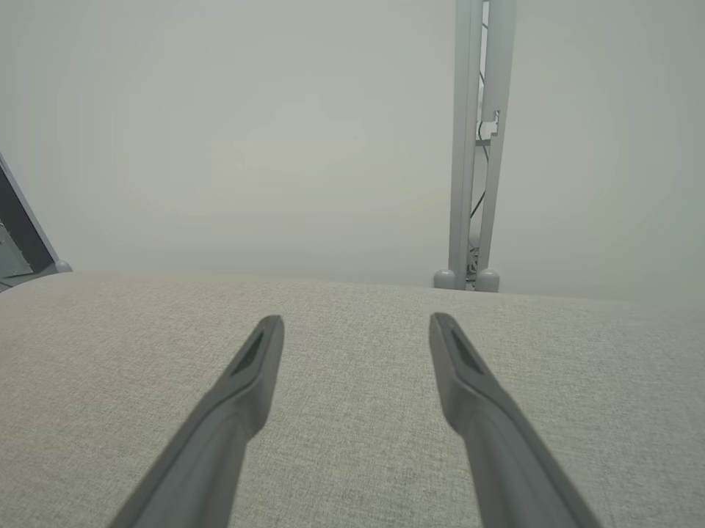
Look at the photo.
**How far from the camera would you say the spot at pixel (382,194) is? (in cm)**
about 64.5 cm

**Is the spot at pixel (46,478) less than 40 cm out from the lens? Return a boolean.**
true

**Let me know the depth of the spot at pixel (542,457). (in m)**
about 0.061 m

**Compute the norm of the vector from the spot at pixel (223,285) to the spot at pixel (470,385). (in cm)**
about 42.3 cm

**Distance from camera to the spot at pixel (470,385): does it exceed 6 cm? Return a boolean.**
true

